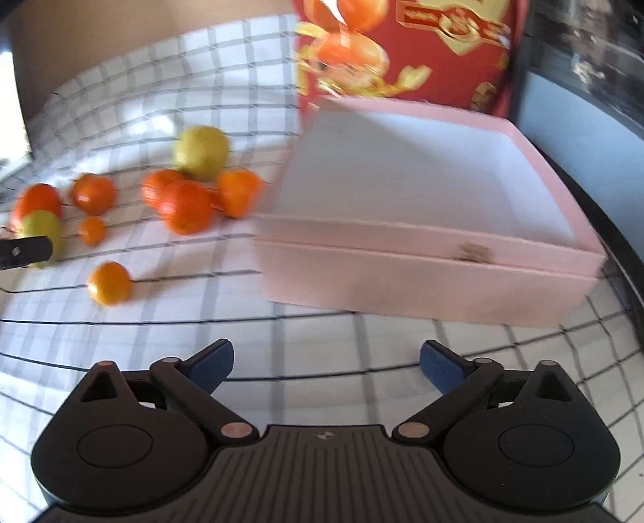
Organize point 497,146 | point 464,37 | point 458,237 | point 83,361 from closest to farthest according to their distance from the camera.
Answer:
1. point 458,237
2. point 83,361
3. point 464,37
4. point 497,146

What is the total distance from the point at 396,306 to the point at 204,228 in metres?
0.160

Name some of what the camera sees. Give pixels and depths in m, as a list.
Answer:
- open pink box (423,274): 0.146 m
- red carton (403,48): 0.231 m

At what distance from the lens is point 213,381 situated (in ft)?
0.349

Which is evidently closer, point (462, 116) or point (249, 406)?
point (249, 406)

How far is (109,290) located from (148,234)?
0.083 meters

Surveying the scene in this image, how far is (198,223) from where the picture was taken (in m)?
0.218

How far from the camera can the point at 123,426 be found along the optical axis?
0.048 meters

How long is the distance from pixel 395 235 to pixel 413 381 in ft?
0.254

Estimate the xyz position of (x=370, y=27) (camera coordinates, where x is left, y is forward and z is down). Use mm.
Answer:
(-45, 223, -240)

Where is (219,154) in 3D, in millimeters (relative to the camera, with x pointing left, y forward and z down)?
(101, 264, -112)

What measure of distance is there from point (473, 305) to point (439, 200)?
0.123 m

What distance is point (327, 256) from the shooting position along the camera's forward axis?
14.7 cm

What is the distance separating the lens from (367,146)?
29.5 centimetres

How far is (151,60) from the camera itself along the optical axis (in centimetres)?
29.6

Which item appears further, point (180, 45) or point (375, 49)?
point (180, 45)

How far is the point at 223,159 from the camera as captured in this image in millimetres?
273

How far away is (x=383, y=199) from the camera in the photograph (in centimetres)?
24.9
